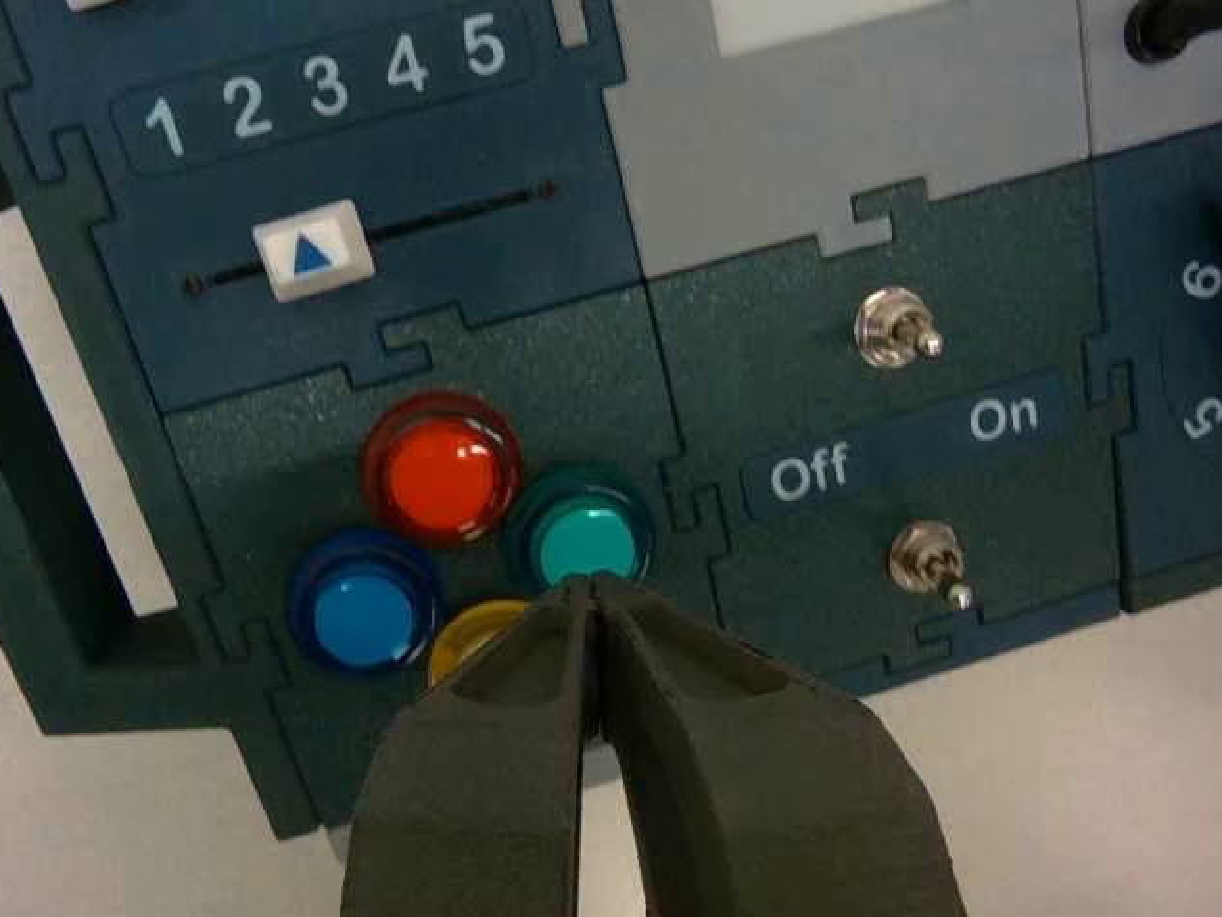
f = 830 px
(1) Is the red button at [442, 474] more than 6 cm in width? Reply YES or NO.
Solution: NO.
(2) dist the green button at [586, 540] to the red button at [442, 474] (cm)? Round it. Just the number.
Solution: 3
(3) Could you estimate how far the green button at [586, 540] is from the camera (cm)? Round it. Just the number.
Solution: 17
